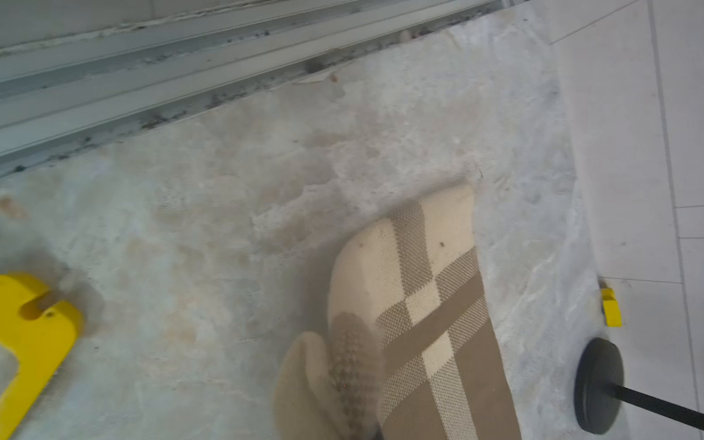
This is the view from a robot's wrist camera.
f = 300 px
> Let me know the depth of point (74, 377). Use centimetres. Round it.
12 cm
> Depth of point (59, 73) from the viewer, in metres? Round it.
0.15 m
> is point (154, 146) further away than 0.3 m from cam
nope
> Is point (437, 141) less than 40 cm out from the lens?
yep
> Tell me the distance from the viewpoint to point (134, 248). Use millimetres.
135 mm
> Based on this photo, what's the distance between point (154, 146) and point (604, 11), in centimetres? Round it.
42 cm
